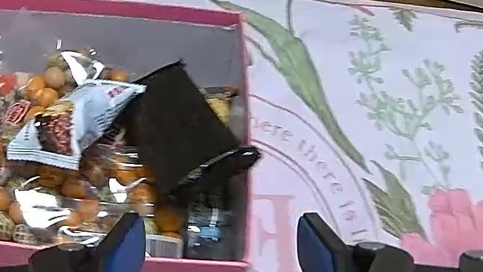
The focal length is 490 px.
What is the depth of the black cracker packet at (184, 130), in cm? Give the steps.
True size: about 5.2 cm
Opposite edges: (146, 164), (211, 108)
Apparent size = sqrt((211 - 146)^2 + (164 - 108)^2) = 86 px
Distance from the camera = focal length * true size / apparent size = 490 * 5.2 / 86 = 29.6 cm
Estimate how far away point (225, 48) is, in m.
0.391
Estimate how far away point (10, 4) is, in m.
0.360
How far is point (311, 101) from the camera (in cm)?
46.2
